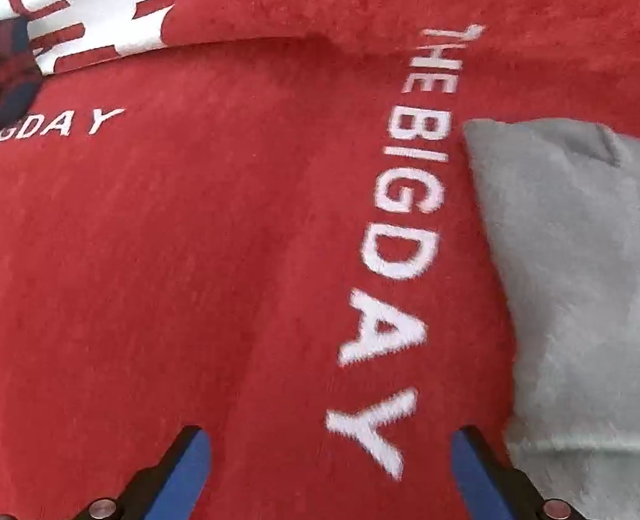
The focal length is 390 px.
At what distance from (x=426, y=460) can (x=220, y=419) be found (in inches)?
3.69

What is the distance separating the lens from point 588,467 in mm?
117

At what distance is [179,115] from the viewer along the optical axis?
0.24 meters

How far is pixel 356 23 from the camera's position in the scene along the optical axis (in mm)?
227

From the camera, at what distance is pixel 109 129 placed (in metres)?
0.24

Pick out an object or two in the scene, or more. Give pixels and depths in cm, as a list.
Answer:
- bare red blanket (138, 277): 19.5 cm
- sweater (639, 308): 14.0 cm

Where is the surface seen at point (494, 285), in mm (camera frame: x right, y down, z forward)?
(83, 10, 173)

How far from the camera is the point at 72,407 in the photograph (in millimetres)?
163

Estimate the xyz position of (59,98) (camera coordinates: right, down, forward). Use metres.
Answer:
(-0.227, -0.153, 0.267)

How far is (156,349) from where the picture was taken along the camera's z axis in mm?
178

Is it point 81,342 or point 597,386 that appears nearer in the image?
point 597,386

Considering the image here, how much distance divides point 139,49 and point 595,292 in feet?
1.15

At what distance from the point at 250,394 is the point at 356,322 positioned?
6.0 cm

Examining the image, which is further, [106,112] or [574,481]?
[106,112]

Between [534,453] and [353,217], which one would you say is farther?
[353,217]

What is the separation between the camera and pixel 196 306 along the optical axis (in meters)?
0.19

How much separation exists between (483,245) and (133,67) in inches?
11.50

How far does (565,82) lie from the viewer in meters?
0.22
